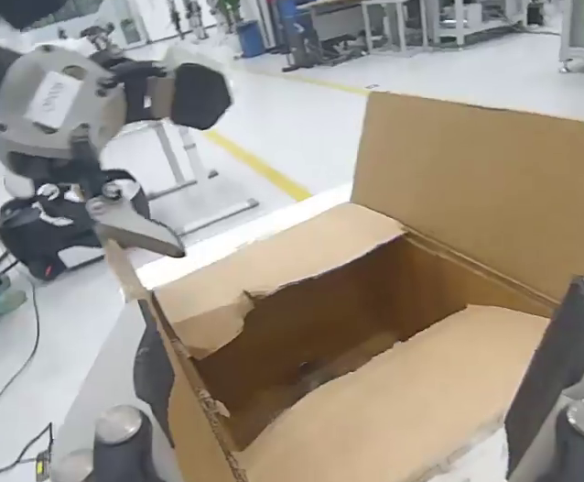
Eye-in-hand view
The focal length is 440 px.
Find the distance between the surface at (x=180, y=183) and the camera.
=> 2.95 m.
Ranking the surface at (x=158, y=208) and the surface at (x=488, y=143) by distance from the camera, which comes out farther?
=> The surface at (x=158, y=208).
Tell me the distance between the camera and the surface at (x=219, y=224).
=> 2.40 m.
